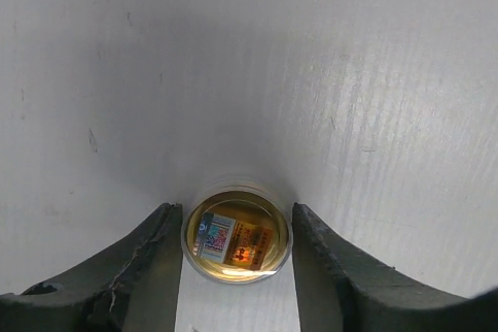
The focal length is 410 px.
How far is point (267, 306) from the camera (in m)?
0.165
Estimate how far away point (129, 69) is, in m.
0.137
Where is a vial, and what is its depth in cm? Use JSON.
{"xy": [236, 236], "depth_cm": 13.8}
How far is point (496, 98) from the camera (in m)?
0.137
